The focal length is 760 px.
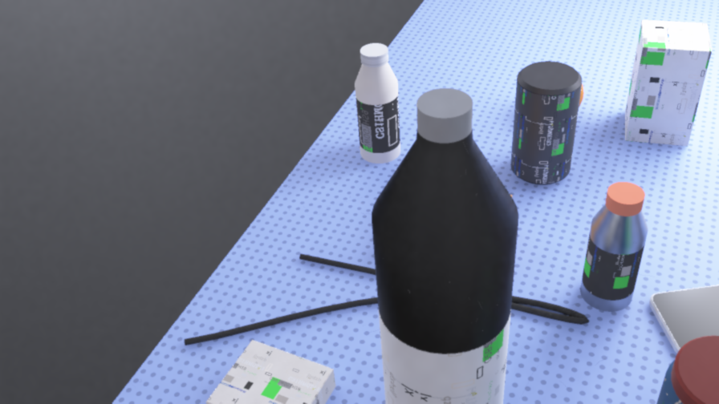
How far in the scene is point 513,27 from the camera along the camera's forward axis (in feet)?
3.69

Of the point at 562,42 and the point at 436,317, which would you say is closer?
the point at 436,317

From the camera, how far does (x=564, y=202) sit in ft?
2.66

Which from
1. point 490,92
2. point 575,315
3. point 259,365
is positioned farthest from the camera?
point 490,92

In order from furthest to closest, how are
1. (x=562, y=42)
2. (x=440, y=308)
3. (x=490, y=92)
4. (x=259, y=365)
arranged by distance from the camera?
1. (x=562, y=42)
2. (x=490, y=92)
3. (x=259, y=365)
4. (x=440, y=308)

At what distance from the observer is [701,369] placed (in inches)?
19.33

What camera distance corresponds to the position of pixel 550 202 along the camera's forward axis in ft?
2.66

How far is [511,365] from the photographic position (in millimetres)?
650

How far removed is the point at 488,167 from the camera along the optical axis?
42.8cm

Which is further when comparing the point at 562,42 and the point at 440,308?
the point at 562,42

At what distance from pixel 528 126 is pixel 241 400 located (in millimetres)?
406

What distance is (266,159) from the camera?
200.7cm

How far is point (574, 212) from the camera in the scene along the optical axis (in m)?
0.80

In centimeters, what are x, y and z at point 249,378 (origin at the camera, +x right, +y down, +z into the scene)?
(-9.2, 14.7, 62.8)

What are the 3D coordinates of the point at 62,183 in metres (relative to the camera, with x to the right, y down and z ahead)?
(-0.780, -0.047, 1.984)

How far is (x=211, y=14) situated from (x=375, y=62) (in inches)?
80.59

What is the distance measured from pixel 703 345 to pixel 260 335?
0.37m

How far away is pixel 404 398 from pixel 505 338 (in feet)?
0.27

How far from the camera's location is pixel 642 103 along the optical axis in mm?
851

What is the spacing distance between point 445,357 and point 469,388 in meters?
0.04

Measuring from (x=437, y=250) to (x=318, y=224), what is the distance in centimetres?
40.0

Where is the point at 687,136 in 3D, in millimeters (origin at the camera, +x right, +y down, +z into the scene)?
(374, -75, 863)

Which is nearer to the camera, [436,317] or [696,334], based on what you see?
[436,317]
